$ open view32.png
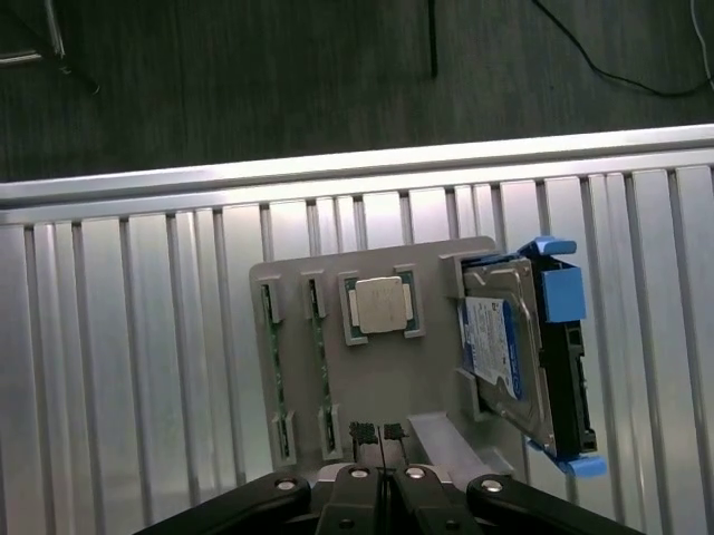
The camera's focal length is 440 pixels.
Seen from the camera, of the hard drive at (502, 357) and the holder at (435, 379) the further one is the holder.
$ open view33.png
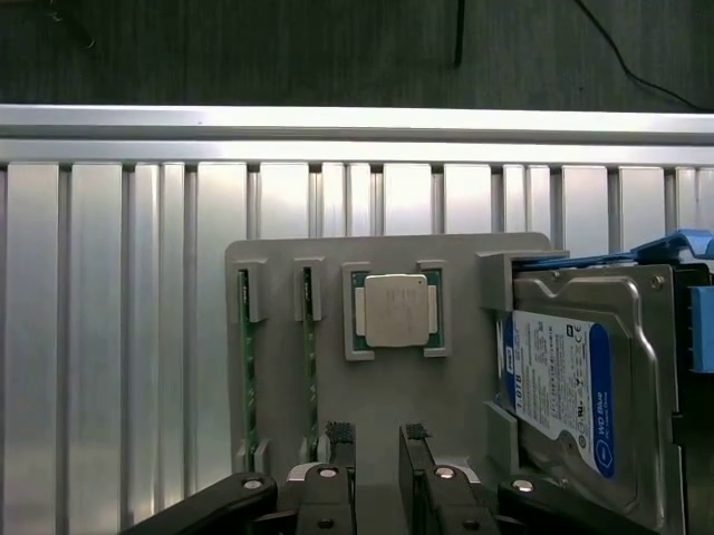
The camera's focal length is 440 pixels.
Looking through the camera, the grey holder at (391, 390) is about 274 mm away.
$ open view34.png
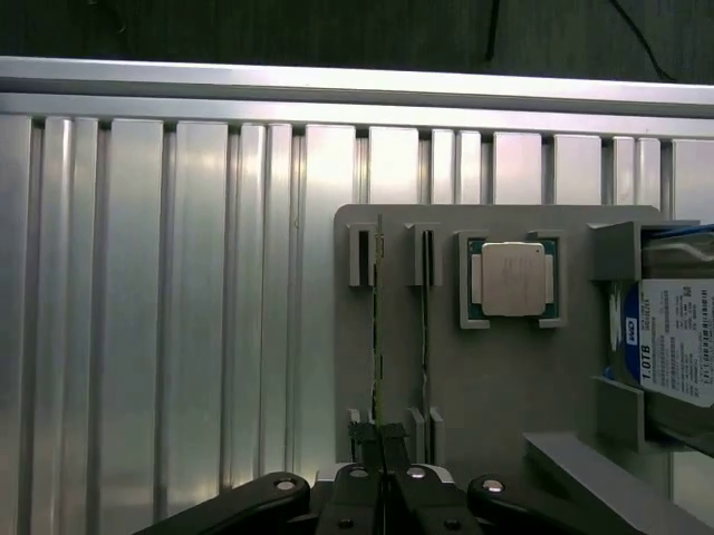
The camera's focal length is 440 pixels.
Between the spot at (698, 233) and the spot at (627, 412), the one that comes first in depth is the spot at (698, 233).
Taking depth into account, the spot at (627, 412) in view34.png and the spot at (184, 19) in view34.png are 1271 mm apart.
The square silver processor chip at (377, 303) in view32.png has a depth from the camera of 352 mm.
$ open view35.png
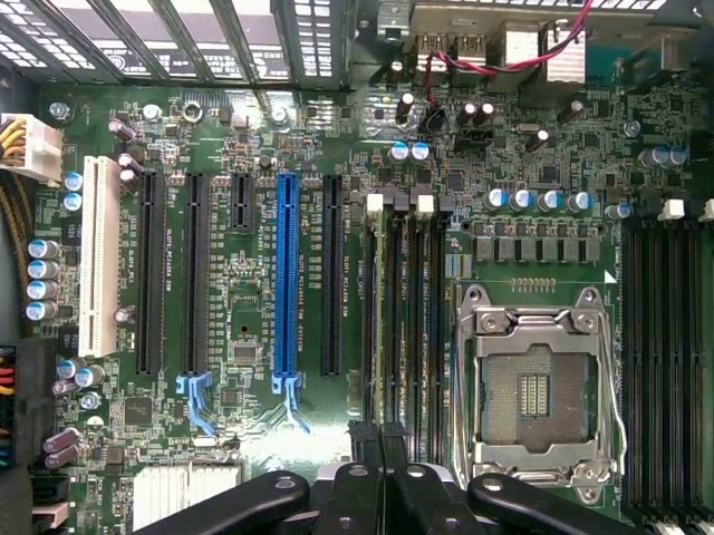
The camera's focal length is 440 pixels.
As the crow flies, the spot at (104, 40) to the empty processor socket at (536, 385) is 233 mm.
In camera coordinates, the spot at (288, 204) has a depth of 197 mm.
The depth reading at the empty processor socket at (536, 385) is 204 mm.
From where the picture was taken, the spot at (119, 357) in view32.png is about 364 mm away.
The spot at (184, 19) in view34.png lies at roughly 1106 mm from the camera.
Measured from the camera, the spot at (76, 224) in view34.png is 265 mm away.
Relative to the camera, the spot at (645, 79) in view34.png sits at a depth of 1179 mm.
